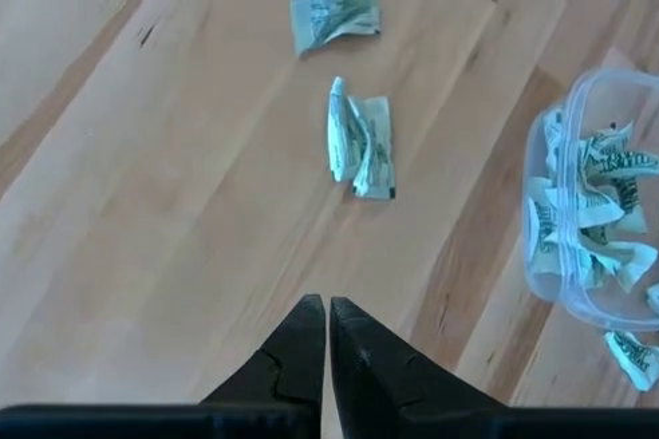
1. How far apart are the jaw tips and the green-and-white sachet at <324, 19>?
214mm
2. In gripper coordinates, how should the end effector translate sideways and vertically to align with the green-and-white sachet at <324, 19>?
9mm right, 94mm up
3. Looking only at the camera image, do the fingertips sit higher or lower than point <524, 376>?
higher
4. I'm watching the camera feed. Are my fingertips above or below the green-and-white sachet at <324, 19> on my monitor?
below
